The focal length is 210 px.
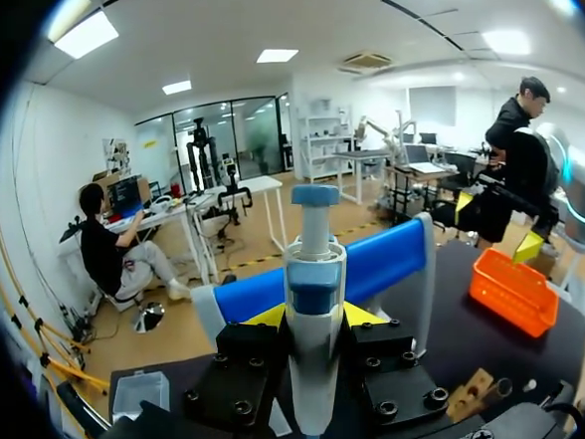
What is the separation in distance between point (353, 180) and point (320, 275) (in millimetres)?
4539

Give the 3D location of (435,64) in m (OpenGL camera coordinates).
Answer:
(2.488, 2.893, -2.382)

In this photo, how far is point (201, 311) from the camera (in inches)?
6.17

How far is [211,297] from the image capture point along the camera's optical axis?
6.38 inches

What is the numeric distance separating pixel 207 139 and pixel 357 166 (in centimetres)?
215.9

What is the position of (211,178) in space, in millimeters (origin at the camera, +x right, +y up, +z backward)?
(-1161, 580, -2822)

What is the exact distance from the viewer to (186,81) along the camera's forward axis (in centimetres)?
304.7

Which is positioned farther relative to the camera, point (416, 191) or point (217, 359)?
point (416, 191)

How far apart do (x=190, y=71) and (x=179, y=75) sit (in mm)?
222

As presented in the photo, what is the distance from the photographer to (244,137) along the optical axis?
17.288 feet

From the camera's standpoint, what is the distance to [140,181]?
105.66 inches

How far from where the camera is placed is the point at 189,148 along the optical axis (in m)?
2.519

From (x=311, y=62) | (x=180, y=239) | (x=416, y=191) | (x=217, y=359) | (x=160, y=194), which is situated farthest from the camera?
(x=160, y=194)

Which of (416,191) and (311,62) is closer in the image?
(416,191)

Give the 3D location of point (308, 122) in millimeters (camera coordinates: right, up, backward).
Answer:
(314, 2051, -4149)

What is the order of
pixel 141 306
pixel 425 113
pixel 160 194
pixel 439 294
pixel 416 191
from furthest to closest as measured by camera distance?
pixel 425 113 > pixel 160 194 > pixel 416 191 > pixel 141 306 > pixel 439 294

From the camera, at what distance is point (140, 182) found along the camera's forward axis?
8.774ft

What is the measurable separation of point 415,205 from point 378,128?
1.093m

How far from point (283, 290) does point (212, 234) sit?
2.794 meters

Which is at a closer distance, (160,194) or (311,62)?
(311,62)

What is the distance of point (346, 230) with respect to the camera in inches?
94.87

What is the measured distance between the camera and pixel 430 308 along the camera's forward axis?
262 millimetres

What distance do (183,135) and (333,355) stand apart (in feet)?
19.027
